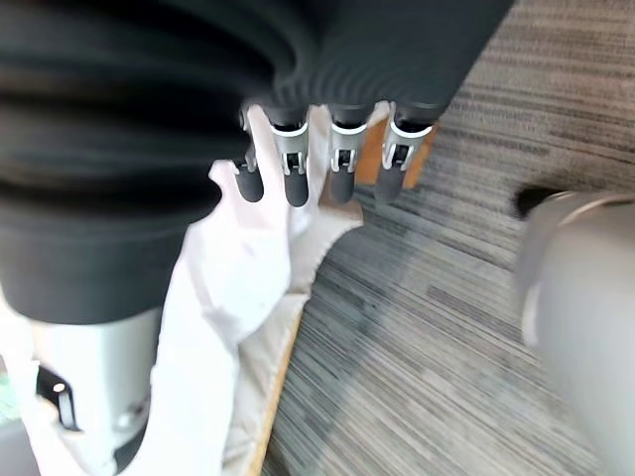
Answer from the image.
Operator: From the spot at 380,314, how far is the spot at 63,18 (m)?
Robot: Measured in 3D, the distance from the spot at 380,314 to the spot at 63,18 is 0.767 m.
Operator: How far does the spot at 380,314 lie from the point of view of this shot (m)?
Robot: The distance from the camera to the spot at 380,314 comes out to 0.756 m.
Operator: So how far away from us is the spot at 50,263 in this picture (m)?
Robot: The z-distance from the camera to the spot at 50,263 is 0.091 m.
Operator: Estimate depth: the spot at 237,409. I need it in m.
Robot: From the lens, the spot at 237,409 is about 0.567 m away.
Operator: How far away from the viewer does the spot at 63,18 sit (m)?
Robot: From where the picture was taken, the spot at 63,18 is about 0.045 m away.
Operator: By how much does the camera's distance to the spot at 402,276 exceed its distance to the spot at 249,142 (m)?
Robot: Measured from the camera, the spot at 402,276 sits behind the spot at 249,142 by 0.635 m.
